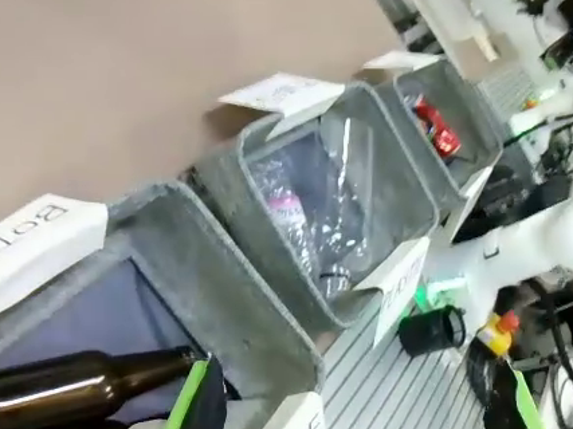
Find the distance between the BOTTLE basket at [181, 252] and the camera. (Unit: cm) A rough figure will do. ~44 centimeters.
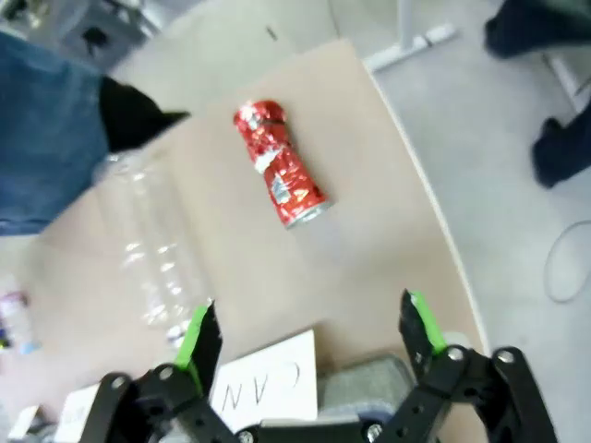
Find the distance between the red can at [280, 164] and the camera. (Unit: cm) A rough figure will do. ~31 centimeters.
